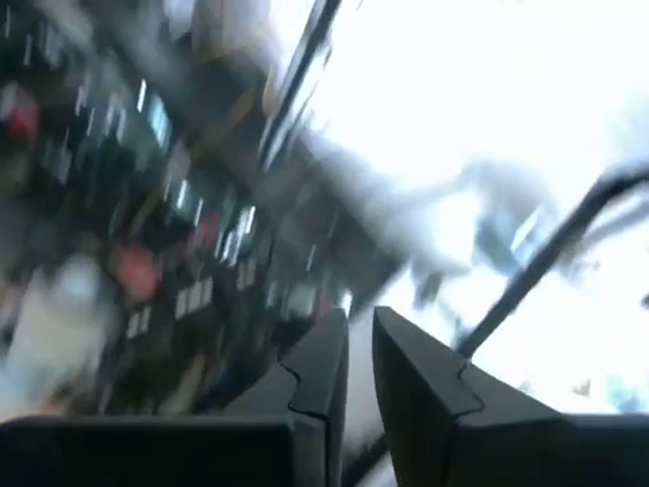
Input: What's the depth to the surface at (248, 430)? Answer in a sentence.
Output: The z-distance from the camera to the surface at (248, 430) is 34 mm.
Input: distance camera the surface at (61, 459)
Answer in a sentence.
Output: The surface at (61, 459) appears at a camera distance of 35 mm.
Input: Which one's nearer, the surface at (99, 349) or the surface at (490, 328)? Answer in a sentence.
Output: The surface at (99, 349) and the surface at (490, 328) differ in depth, and the closer of them is the surface at (99, 349).
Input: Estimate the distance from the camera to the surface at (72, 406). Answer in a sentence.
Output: The z-distance from the camera to the surface at (72, 406) is 653 mm.
